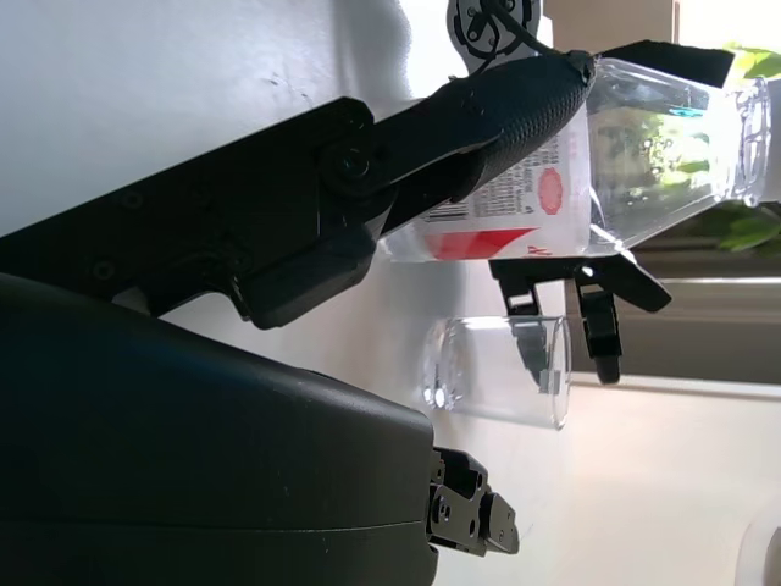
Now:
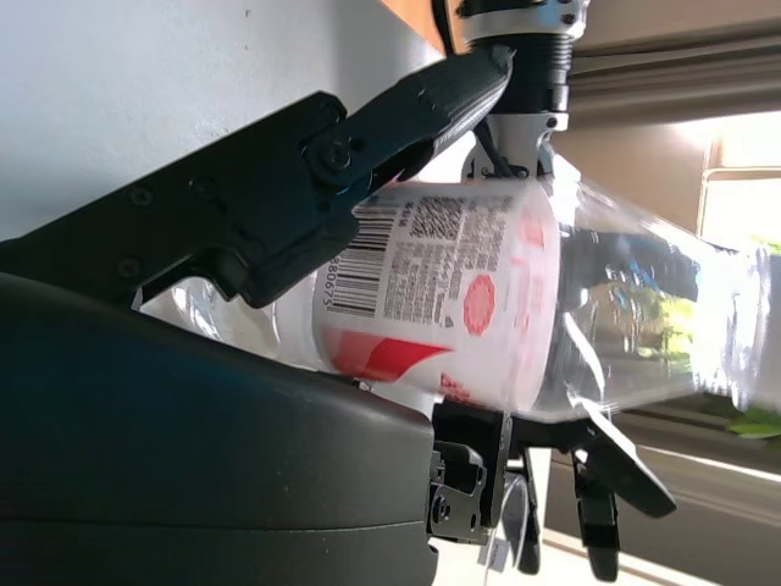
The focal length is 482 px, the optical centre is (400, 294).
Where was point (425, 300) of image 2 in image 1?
[506, 197]
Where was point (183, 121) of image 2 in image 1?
[242, 88]
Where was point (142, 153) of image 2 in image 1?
[223, 127]
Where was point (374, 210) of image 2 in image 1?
hidden
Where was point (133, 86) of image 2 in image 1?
[203, 69]
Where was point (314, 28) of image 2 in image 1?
out of view
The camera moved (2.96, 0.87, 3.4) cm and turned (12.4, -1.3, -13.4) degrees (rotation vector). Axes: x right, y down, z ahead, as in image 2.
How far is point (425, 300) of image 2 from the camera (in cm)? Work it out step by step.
Same point in image 1: (506, 197)
Lens distortion: small
Without the rotation = (506, 197) rotated by (-12.4, 1.3, 13.4) degrees = (523, 330)
Parallax in x = 523 - 425 = 98 px
Pixels from centre = 523 - 400 = 123 px
Depth = (focal length * move right - pixels from centre * move ahead) / parallax = (482 * 2.96 - 123 * 3.4) / 98 = (1426.72 - 418.2) / 98 = 1008.52 / 98 = 10.3 cm
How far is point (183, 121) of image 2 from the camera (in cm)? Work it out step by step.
Same point in image 1: (242, 88)
Lens distortion: small
Without the rotation = (242, 88) rotated by (-12.4, 1.3, 13.4) degrees = (301, 176)
Parallax in x = 301 - 183 = 118 px
Pixels from centre = 301 - 400 = -99 px
Depth = (focal length * move right - pixels from centre * move ahead) / parallax = (482 * 2.96 - (-99) * 3.4) / 118 = (1426.72 - (-336.6)) / 118 = 1763.32 / 118 = 14.9 cm
